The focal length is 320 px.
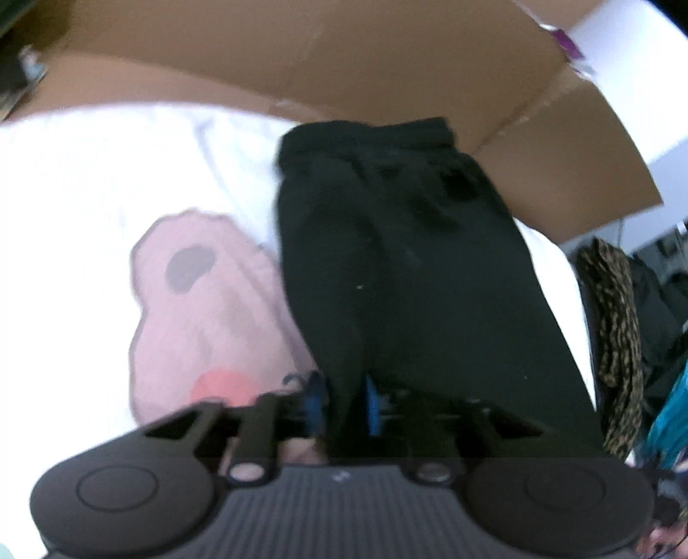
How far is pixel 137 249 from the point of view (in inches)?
6.38

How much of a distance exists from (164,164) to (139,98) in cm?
13.5

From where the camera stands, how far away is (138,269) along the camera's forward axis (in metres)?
0.159

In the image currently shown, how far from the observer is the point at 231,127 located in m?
0.234

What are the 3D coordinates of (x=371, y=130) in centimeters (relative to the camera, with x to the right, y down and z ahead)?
(2.3, -12.9, 22.7)

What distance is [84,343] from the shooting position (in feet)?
0.428

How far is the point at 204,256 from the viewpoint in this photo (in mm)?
183

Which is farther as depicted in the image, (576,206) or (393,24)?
(576,206)

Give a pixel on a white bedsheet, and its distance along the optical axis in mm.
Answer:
[86,181], 156 mm

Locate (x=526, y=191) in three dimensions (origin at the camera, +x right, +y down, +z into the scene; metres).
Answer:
(0.223, -0.123, 0.322)

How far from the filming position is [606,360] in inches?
11.99

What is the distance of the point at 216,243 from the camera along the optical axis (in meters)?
0.191

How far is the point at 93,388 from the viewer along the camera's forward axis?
126mm

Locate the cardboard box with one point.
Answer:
(344, 65)

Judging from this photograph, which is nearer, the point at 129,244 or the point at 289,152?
the point at 129,244

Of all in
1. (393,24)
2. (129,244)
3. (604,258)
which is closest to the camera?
(129,244)

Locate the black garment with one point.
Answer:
(400,267)

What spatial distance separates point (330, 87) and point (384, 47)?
0.067 m

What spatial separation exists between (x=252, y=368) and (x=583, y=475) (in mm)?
165
